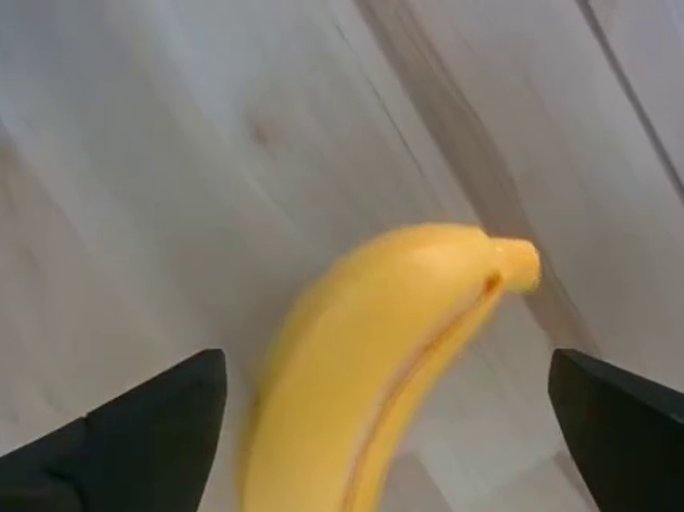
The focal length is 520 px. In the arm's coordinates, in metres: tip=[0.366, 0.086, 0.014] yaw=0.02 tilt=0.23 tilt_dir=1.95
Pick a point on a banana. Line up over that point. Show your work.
Banana: pixel (365, 403)
Spot straight below the gripper: (405, 371)
Error right in the image ≈ -0.008 m
Error up in the image ≈ -0.005 m
Image right, in the arm's axes = (cos(yaw), sin(yaw)) = (cos(0.02), sin(0.02)) = (1.000, 0.020)
Image up, in the arm's axes = (-sin(yaw), cos(yaw)) = (-0.020, 1.000)
Move = error right × image right + error up × image up = -0.008 × (1.000, 0.020) + (-0.005) × (-0.020, 1.000) = (-0.008, -0.005) m
Target = tip + move = (0.366, 0.086) + (-0.008, -0.005) = (0.358, 0.081) m
Distance to move = √((-0.008)² + (-0.005)²) = 0.009 m
Lined up to begin with (within 0.02 m)? 0.009 < 0.02, so yes
